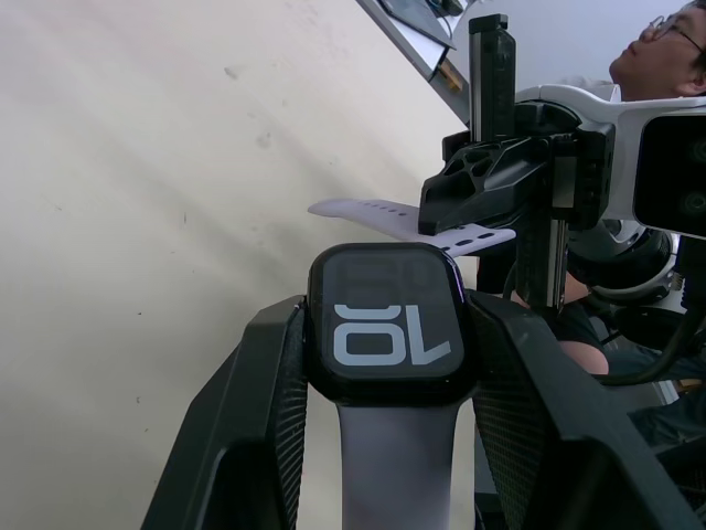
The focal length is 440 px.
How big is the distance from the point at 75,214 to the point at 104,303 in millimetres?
39

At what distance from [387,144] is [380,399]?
342 mm

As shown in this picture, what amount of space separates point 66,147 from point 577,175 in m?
0.208

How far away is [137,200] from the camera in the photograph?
0.643ft

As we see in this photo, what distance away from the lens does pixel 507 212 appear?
14.7cm

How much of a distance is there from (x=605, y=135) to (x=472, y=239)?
68 millimetres

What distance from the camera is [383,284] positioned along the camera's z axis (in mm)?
97

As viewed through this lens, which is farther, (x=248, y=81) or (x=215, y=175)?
(x=248, y=81)

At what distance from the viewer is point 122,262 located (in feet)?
0.586

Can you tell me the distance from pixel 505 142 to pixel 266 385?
126mm

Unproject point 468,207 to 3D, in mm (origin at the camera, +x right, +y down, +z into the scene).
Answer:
(35, -17, 130)

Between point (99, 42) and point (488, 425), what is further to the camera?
point (99, 42)

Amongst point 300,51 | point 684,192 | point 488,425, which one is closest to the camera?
point 488,425

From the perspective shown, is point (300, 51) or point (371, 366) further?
point (300, 51)

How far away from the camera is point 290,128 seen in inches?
11.95

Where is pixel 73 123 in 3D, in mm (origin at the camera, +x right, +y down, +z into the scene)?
(-124, -63, 192)

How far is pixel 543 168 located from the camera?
156mm

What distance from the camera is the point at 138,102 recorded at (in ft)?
0.729

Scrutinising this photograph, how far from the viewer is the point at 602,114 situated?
161mm

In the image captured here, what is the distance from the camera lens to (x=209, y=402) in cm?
6.5

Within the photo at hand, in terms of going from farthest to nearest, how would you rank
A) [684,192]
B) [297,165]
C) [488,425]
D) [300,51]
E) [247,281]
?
[300,51], [297,165], [247,281], [684,192], [488,425]

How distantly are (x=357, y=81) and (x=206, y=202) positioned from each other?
253 millimetres

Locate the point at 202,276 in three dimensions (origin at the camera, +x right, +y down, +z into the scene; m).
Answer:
(-0.069, 0.005, 0.201)
